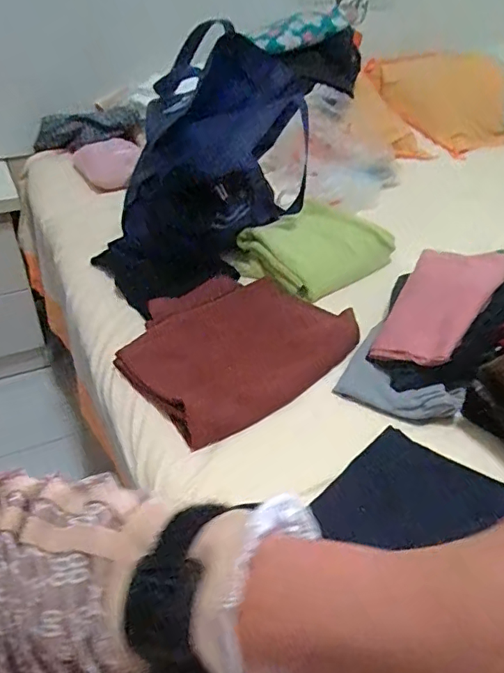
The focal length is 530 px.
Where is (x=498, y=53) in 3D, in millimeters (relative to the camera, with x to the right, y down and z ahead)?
(775, -889, 1672)

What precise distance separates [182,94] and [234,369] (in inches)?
17.65

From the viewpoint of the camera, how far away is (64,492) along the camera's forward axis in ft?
0.803

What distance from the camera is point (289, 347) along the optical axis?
2.448 ft

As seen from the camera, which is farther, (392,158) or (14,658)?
(392,158)

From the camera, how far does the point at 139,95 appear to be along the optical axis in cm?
115.3

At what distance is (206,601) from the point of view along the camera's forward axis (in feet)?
0.589

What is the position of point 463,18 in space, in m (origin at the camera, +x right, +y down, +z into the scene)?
(0.686, -1.032, 1.724)

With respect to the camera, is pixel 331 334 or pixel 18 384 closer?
pixel 331 334

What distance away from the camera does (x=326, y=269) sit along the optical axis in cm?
86.6

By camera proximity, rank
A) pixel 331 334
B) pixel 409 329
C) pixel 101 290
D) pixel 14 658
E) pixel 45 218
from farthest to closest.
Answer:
pixel 45 218 → pixel 101 290 → pixel 331 334 → pixel 409 329 → pixel 14 658

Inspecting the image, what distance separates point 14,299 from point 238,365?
72.6cm

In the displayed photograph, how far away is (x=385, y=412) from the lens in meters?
0.655

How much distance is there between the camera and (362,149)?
3.959 ft

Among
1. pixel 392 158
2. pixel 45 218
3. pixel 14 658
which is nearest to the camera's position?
pixel 14 658

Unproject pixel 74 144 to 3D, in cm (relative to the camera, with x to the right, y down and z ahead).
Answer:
(-41.3, -44.6, 123.4)

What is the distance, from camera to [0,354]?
1.269m

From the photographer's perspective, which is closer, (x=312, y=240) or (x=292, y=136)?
(x=312, y=240)

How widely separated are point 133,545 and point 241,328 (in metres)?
0.564

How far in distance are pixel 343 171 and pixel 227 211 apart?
1.208ft

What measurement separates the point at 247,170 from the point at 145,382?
35.5 centimetres

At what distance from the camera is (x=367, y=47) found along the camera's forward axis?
1593 millimetres

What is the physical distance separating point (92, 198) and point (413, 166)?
0.732m
